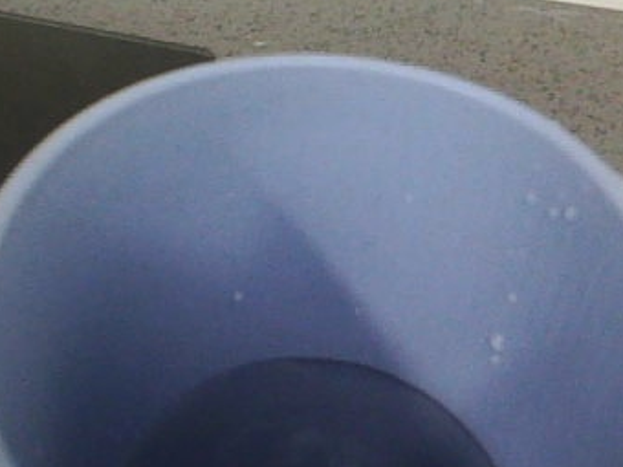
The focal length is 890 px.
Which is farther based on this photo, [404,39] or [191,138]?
[404,39]

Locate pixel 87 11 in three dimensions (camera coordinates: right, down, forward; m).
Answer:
(-0.092, -0.091, 0.365)

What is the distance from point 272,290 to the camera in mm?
126

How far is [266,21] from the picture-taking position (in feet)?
1.201

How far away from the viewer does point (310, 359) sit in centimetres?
13.5

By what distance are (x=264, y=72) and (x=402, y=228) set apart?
28 millimetres

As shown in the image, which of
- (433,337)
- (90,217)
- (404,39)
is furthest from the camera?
(404,39)

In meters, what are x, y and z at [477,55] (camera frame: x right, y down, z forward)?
(0.066, -0.071, 0.354)

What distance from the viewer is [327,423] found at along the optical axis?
13.4 cm

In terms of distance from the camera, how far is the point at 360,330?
130 mm

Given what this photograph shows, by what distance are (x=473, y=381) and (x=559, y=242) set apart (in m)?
0.028

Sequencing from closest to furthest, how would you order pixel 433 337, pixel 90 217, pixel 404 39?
pixel 90 217 → pixel 433 337 → pixel 404 39

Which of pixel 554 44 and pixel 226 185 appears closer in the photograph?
pixel 226 185

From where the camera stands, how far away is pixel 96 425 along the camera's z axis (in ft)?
0.372

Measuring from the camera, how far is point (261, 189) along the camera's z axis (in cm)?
11.6

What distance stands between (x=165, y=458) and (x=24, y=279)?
0.148 ft

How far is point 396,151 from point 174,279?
0.033 meters

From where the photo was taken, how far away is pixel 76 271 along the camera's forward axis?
0.332ft

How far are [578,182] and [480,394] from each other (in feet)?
0.120

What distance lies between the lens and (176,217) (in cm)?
11.2

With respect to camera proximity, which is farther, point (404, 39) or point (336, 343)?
point (404, 39)

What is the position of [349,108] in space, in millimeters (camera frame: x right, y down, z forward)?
(5, -15, 110)
